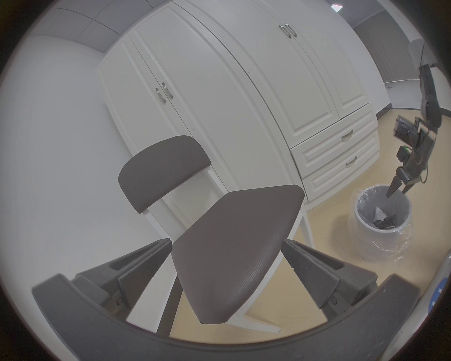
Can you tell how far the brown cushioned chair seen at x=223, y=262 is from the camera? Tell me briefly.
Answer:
The brown cushioned chair seen at x=223, y=262 sits 0.225 meters from the camera.
